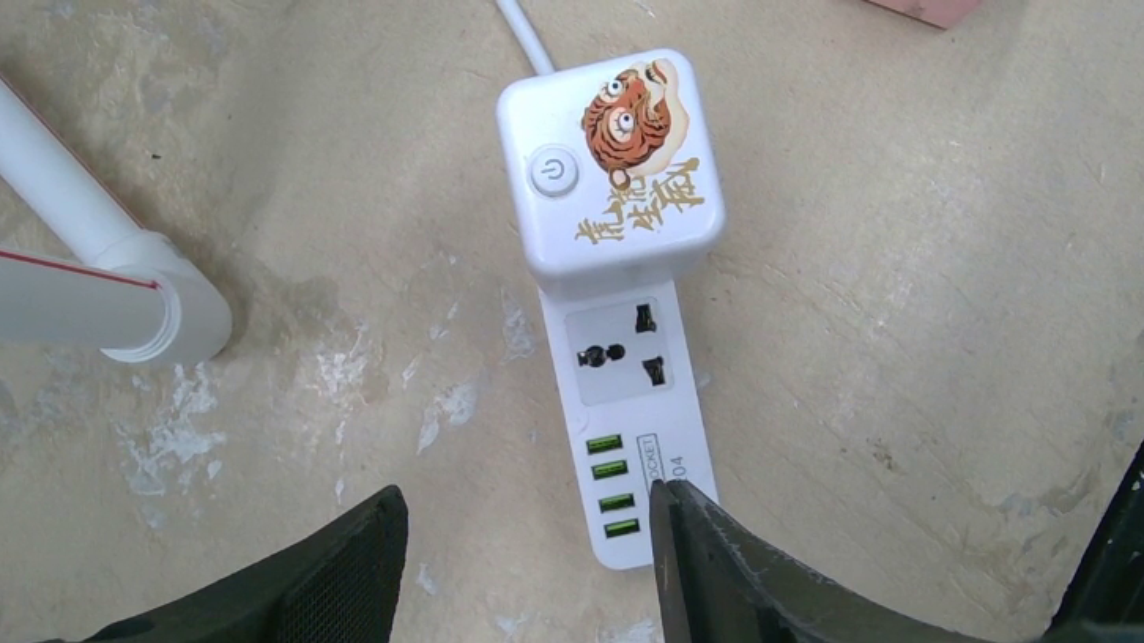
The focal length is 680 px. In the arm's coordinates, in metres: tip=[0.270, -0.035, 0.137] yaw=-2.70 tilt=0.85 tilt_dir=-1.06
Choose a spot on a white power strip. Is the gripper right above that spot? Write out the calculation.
White power strip: at (604, 130)
Spot straight below the gripper: (567, 452)
Error right in the picture: about 0.013 m
Error up in the picture: about 0.092 m
Picture right, in the arm's axes = (cos(yaw), sin(yaw)) = (cos(-2.70), sin(-2.70)) = (-0.904, -0.427)
Picture up, in the arm's axes = (-sin(yaw), cos(yaw)) = (0.427, -0.904)
Move = error right * picture right + error up * picture up = 0.013 * (-0.904, -0.427) + 0.092 * (0.427, -0.904) = (0.028, -0.089) m
Goal = tip + move = (0.270, -0.035) + (0.028, -0.089) = (0.298, -0.124) m
Distance to move = sqrt(0.028^2 + (-0.089)^2) = 0.093 m
Lined up (within 0.02 m)? 0.093 >= 0.02, so no
